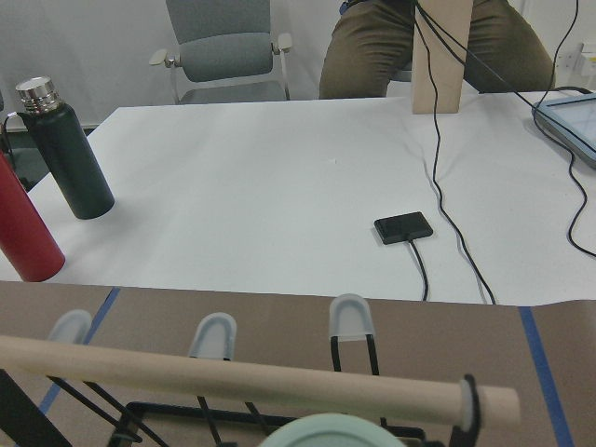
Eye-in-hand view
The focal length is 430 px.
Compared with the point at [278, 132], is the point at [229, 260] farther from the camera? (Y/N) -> N
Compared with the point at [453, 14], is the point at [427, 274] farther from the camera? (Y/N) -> N
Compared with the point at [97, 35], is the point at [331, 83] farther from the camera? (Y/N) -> N
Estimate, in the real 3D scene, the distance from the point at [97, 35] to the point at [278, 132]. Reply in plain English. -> Measured in 3D, the distance from the point at [97, 35] to the point at [278, 132] is 182.7 cm.
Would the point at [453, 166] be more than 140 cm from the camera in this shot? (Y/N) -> N
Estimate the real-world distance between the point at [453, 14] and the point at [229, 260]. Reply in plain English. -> As the crow flies, the point at [453, 14] to the point at [229, 260] is 60.3 cm.
